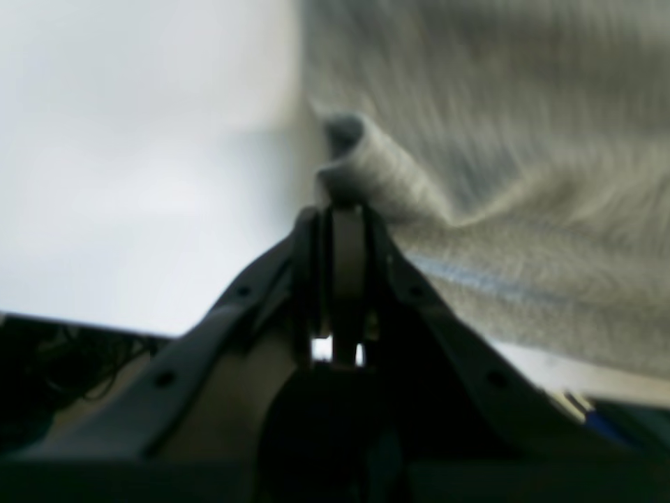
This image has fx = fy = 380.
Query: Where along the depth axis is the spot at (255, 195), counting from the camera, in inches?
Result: about 5.3 in
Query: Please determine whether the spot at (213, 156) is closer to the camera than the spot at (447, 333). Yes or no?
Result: no
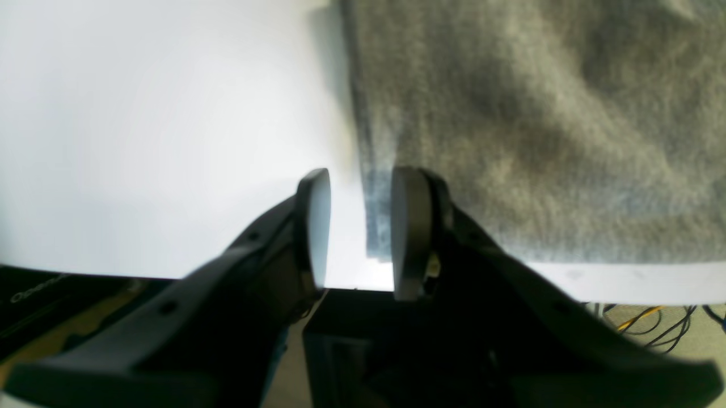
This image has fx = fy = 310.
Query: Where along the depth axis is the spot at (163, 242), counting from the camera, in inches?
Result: about 7.5 in
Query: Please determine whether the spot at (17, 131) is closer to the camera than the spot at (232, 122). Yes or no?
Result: no
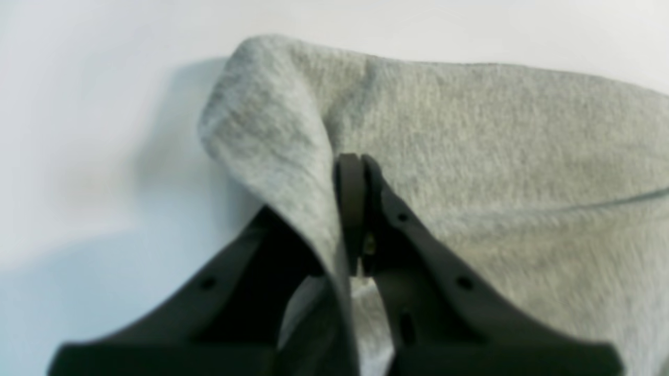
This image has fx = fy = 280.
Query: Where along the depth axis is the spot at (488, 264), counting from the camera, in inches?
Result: about 5.2 in
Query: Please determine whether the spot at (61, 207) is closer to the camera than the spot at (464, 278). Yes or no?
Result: no
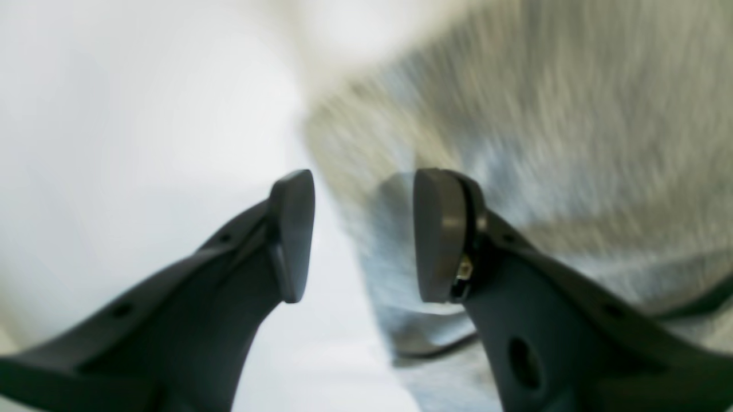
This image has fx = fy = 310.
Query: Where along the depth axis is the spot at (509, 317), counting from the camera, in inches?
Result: about 3.0 in
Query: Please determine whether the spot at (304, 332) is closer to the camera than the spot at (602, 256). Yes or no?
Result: no
